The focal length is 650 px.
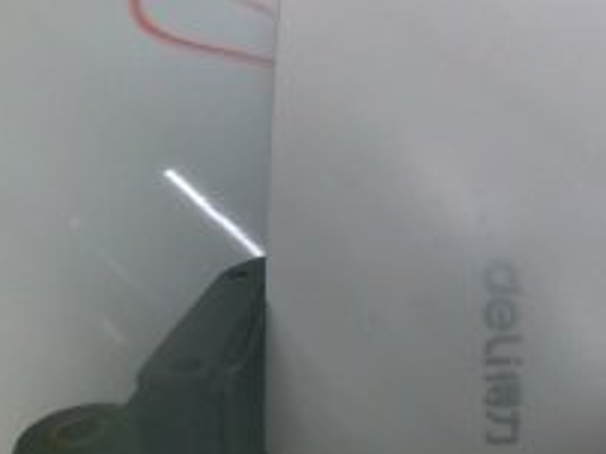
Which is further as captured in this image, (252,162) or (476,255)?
(252,162)

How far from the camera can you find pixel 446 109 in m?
0.08

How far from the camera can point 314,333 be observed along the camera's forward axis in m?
0.08

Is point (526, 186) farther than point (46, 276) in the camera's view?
No

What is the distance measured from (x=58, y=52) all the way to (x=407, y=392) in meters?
0.09

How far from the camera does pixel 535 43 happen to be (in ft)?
0.27

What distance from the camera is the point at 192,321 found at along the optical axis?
83 mm

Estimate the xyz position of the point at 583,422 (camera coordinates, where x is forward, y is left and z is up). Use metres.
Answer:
(0.075, -0.035, -0.024)

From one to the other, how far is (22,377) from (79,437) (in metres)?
0.06

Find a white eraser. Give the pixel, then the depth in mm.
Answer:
(505, 261), 78 mm

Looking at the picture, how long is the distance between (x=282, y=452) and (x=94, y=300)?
5.7cm

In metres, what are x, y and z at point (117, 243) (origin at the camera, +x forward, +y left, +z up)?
(0.126, 0.033, -0.003)

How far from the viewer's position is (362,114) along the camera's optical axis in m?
0.08

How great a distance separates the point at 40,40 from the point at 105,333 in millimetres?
56

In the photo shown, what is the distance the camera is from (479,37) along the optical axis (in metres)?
0.08

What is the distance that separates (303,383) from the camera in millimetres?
82

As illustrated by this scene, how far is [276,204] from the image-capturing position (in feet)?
0.28
